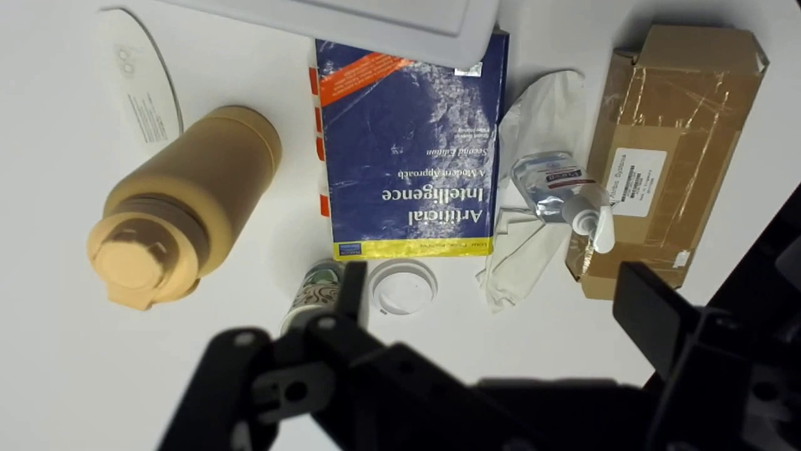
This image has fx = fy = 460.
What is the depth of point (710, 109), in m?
0.453
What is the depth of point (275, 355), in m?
0.111
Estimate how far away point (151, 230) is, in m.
0.282
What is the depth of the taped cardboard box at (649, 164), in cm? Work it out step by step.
Physical span: about 31.3 cm
Edge pixels: (598, 299), (703, 27)
Apparent span = sqrt((703 - 598)^2 + (299 - 27)^2) = 292 px
Distance from the camera = focal length * physical span / apparent span = 460 * 31.3 / 292 = 49.3 cm
